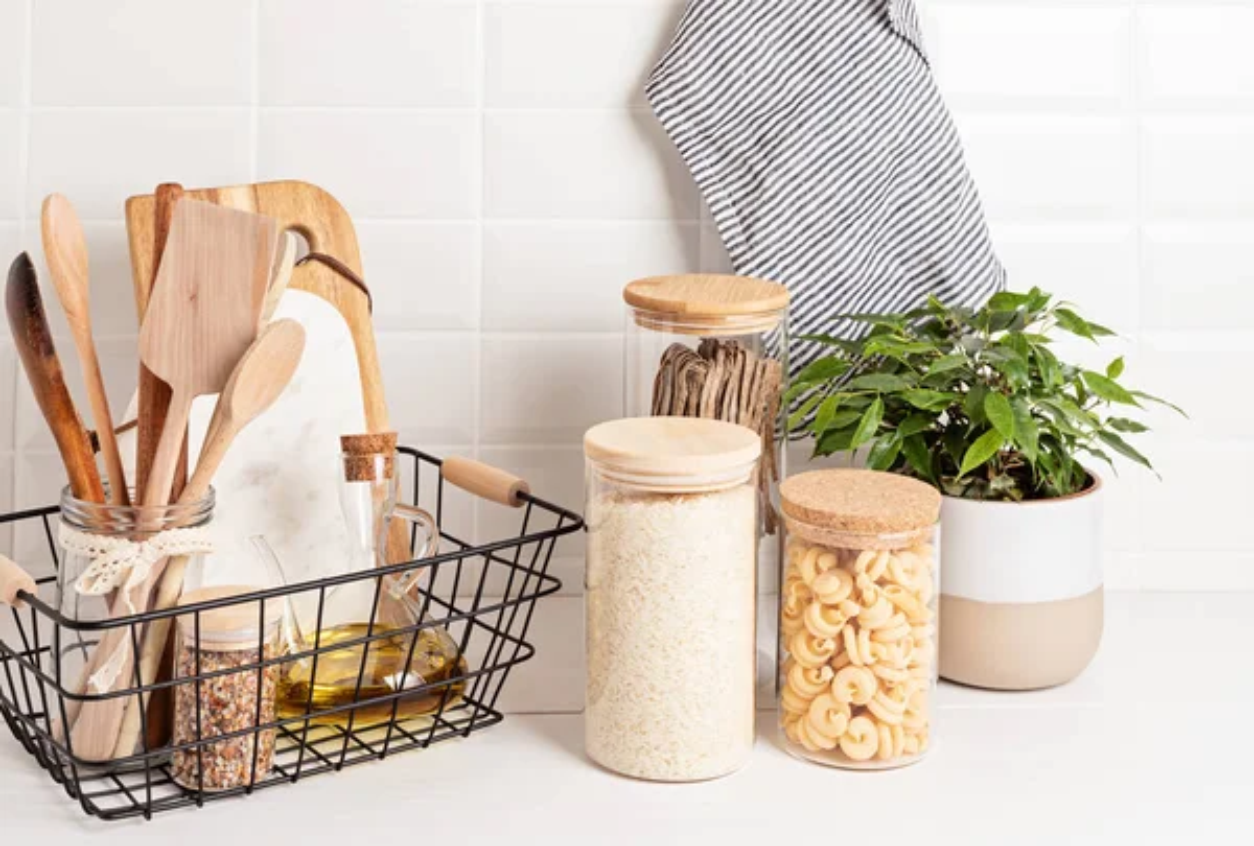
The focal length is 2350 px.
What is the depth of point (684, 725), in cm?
131.3
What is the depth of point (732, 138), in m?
1.56
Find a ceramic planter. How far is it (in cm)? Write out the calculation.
Position in the image: (1020, 590)
Opposite edges: (995, 688), (1041, 500)
Size in the image = √((1041 − 995)² + (688 − 500)²) = 194 px
True size ≈ 11.8 cm
Distance = focal length × true size ÷ size in the image = 2350 × 11.8 ÷ 194 = 142.9 cm
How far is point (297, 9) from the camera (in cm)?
156.6
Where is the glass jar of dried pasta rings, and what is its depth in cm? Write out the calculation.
Position in the image: (857, 617)
Opposite edges: (857, 767), (860, 471)
Size in the image = √((860 − 857)² + (767 − 471)²) = 296 px
True size ≈ 16.8 cm
Distance = focal length × true size ÷ size in the image = 2350 × 16.8 ÷ 296 = 133.4 cm
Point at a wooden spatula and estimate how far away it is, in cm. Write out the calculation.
Position in the image: (193, 368)
Opposite edges: (88, 757), (230, 209)
Size in the image = √((230 − 88)² + (757 − 209)²) = 566 px
True size ≈ 30.5 cm
Distance = focal length × true size ÷ size in the image = 2350 × 30.5 ÷ 566 = 126.6 cm
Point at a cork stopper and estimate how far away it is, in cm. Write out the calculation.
Position in the image: (860, 508)
Opposite edges: (782, 502), (939, 512)
Size in the image = √((939 − 782)² + (512 − 502)²) = 157 px
True size ≈ 8.9 cm
Distance = focal length × true size ÷ size in the image = 2350 × 8.9 ÷ 157 = 133.2 cm
